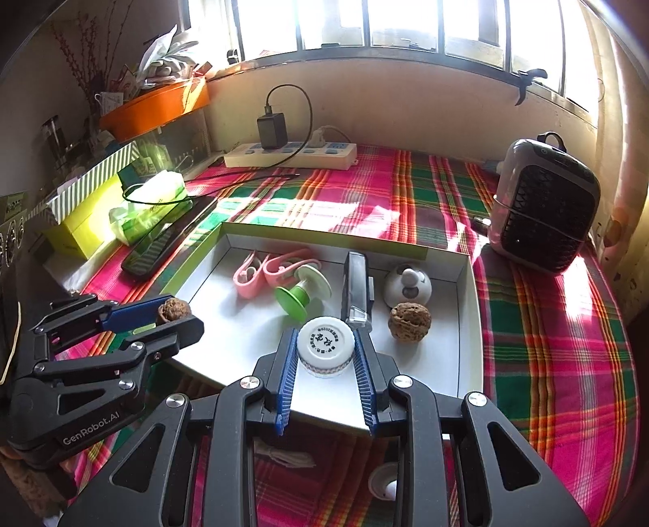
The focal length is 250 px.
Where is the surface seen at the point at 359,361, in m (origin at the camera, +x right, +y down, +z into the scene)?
(0.015, 0.037, 0.098)

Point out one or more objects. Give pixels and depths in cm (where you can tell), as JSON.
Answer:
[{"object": "white cable", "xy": [283, 455]}, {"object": "white round toy", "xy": [407, 285], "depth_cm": 18.5}, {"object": "black lighter-like case", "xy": [357, 292], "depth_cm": 17.6}, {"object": "small white cap", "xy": [383, 484]}, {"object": "small white jar", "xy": [325, 343], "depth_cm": 10.9}]

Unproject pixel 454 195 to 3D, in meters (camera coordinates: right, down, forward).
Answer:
(0.193, -0.112, 0.319)

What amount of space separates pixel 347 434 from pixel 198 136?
631 millimetres

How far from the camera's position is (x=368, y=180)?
354mm

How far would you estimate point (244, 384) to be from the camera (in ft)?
0.25

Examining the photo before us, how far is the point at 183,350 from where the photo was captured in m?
0.18

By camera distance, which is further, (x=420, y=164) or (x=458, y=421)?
(x=420, y=164)

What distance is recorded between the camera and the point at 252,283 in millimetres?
204

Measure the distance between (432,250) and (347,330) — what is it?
4.72 inches

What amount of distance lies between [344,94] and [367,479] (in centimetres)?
55.7

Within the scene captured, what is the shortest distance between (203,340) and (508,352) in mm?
252

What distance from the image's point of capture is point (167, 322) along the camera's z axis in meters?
0.12

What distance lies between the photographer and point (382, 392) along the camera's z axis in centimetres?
7.4

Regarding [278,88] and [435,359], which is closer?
[435,359]

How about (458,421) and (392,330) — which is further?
(392,330)

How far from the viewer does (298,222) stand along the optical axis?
0.938 feet

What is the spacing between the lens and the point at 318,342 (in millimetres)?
109
